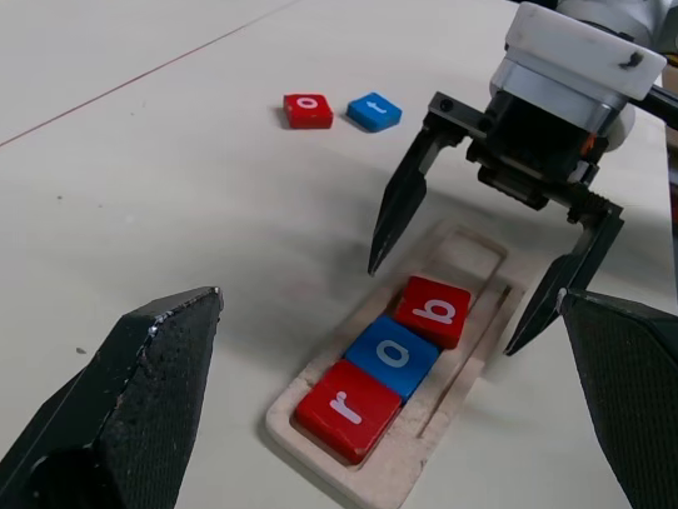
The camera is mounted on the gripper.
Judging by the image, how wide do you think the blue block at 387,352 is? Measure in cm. Approximately 3.4 centimeters.
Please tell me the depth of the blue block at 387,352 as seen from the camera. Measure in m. Close to 0.225 meters.
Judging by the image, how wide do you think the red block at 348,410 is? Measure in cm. Best guess: 3.3 centimeters.
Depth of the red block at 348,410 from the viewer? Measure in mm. Around 201 millimeters.
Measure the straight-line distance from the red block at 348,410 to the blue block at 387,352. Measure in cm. Around 3.6 centimeters, point to point.
